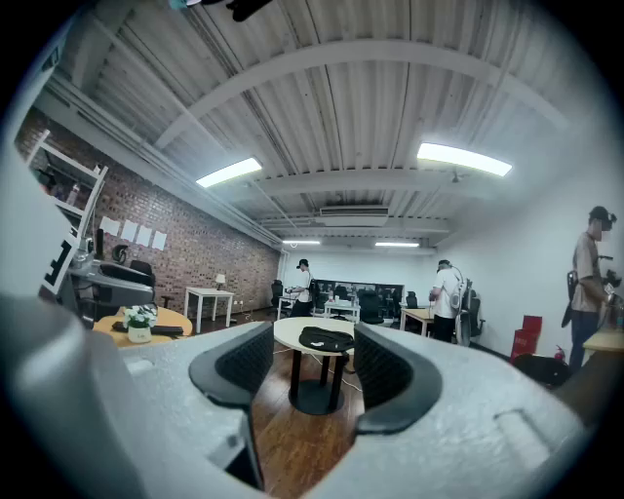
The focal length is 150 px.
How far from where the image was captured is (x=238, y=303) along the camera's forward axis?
3761mm

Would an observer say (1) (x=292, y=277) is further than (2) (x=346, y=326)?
Yes

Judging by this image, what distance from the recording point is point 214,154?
185.5 centimetres

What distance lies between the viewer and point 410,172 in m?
1.866

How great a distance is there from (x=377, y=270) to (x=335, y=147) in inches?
171.28

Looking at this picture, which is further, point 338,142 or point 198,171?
point 198,171

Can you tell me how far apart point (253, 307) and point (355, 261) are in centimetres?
387.6

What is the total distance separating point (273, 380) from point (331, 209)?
2.987 metres

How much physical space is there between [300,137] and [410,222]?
3.211m

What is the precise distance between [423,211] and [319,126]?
295.6 cm

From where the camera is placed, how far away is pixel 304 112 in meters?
1.319

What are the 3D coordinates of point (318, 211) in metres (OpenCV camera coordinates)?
(0.091, -0.912, 3.487)

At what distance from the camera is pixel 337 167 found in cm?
216.3

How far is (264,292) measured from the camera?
4.998 meters

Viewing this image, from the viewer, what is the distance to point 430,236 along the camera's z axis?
13.693ft

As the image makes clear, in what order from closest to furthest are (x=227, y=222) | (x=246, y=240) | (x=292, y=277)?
(x=227, y=222) < (x=246, y=240) < (x=292, y=277)

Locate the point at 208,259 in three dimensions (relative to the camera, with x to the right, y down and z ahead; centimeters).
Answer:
(-235.9, 22.5, 284.2)

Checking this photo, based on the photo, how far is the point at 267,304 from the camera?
517.3 cm

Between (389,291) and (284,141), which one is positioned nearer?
(284,141)

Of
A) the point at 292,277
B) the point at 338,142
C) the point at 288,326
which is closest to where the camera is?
the point at 288,326

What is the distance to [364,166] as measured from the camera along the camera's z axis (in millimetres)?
2048

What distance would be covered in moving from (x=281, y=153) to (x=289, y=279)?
469.1 centimetres

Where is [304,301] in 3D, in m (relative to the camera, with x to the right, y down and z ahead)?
(-0.195, 1.029, 2.802)
